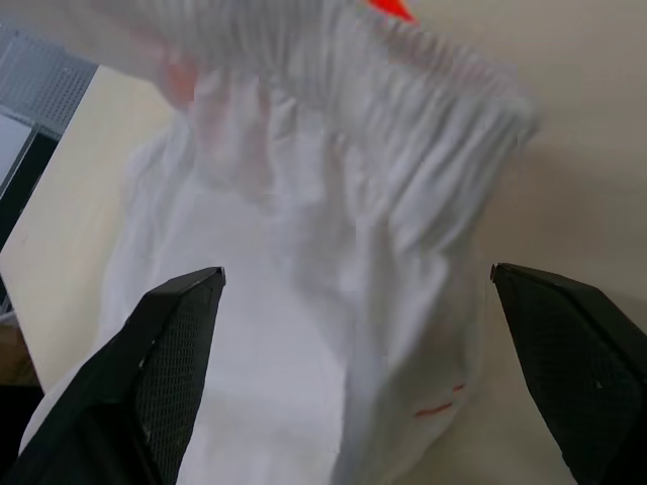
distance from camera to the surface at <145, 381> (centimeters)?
6.0 cm.
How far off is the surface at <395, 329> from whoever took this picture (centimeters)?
7.3 cm.
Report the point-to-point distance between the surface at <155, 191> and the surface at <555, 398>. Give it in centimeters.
27.0 cm.
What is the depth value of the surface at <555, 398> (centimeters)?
7.3 cm.
